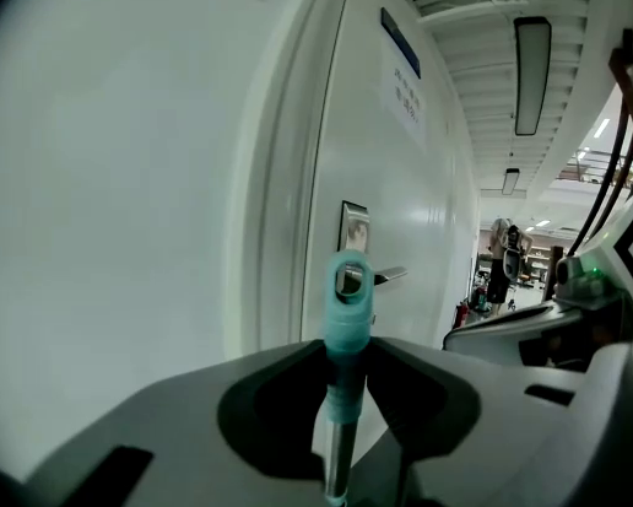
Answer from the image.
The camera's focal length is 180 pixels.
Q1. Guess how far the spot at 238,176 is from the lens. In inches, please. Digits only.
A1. 7.3

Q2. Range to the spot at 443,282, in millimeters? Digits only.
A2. 955

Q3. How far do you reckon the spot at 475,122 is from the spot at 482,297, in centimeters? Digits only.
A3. 309.1

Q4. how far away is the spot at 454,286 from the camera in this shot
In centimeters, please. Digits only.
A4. 134.5

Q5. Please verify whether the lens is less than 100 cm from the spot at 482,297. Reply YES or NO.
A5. NO

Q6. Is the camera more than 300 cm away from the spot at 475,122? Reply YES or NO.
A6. NO

